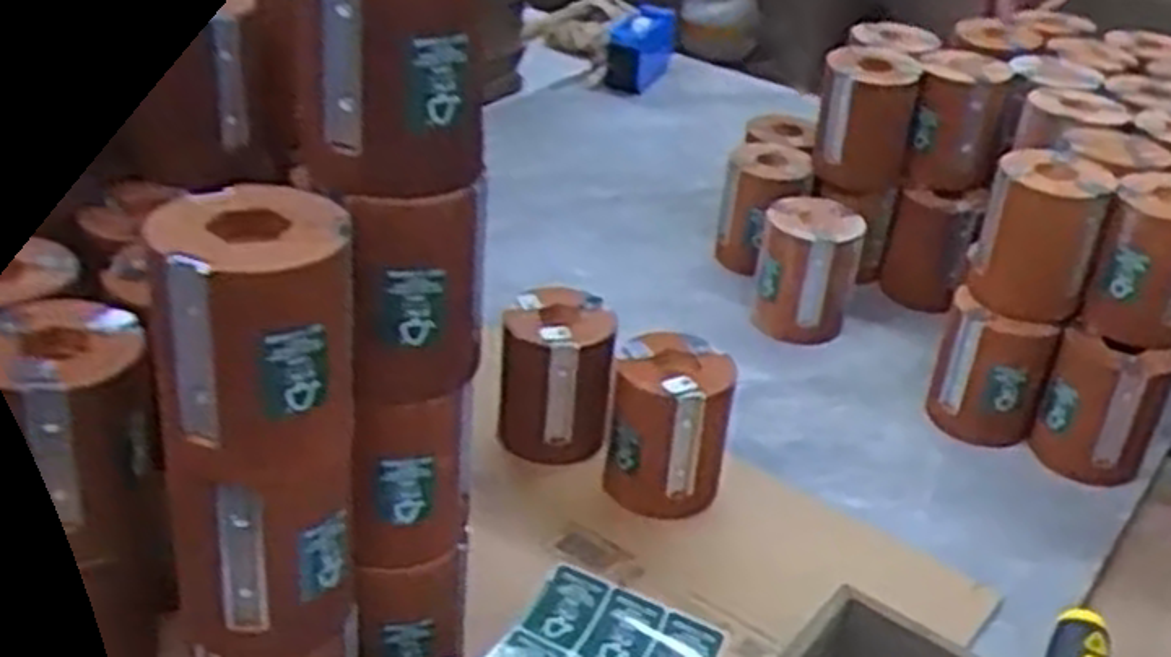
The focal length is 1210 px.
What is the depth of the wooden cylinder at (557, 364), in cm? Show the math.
Edge pixels: (560, 285), (554, 464)
True size ≈ 12.9 cm
Apparent size = sqrt((560 - 554)^2 + (464 - 285)^2) = 179 px
Distance = focal length * true size / apparent size = 1210 * 12.9 / 179 = 87.2 cm
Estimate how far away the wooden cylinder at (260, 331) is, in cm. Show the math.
Edge pixels: (243, 184), (243, 477)
True size ≈ 12.2 cm
Apparent size = 477 - 184 = 293 px
Distance = focal length * true size / apparent size = 1210 * 12.2 / 293 = 50.4 cm
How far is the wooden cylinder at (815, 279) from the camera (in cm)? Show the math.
Edge pixels: (820, 197), (791, 343)
True size ≈ 12.5 cm
Apparent size = sqrt((820 - 791)^2 + (343 - 197)^2) = 149 px
Distance = focal length * true size / apparent size = 1210 * 12.5 / 149 = 101.5 cm
